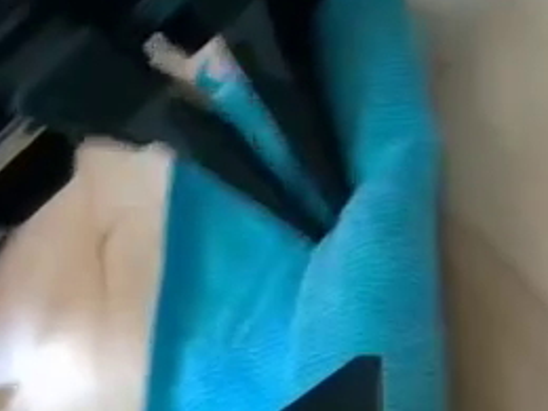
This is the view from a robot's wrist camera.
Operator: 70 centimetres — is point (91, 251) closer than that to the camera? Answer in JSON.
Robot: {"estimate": true}
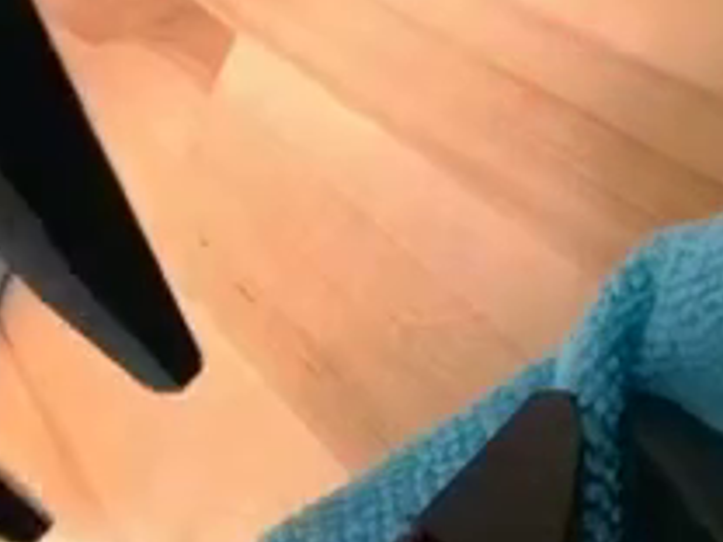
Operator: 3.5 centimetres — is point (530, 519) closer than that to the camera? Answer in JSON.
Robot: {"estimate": false}
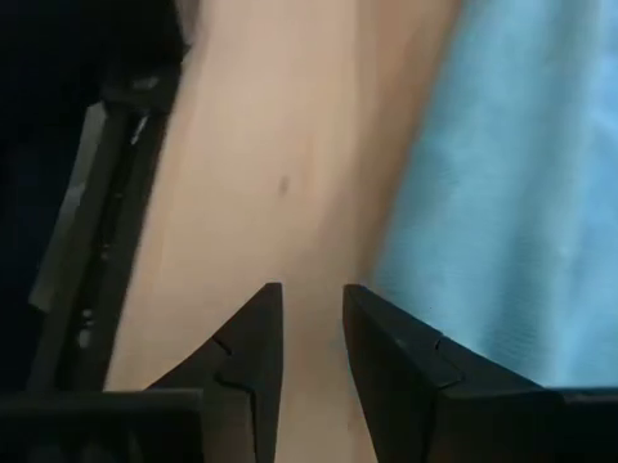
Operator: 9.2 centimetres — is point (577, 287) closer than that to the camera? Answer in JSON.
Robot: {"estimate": false}
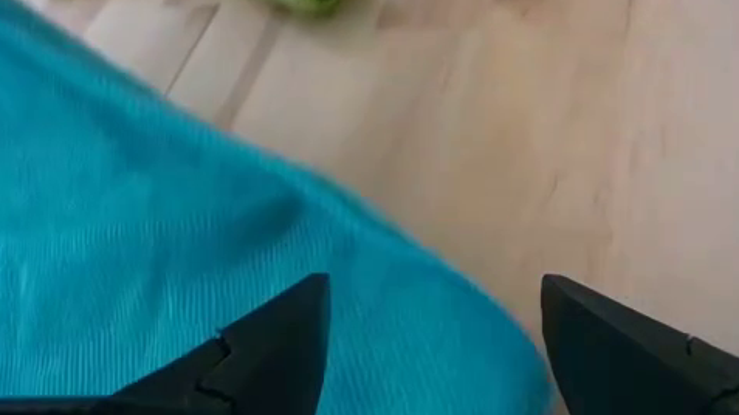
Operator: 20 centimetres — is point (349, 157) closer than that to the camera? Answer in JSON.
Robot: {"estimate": true}
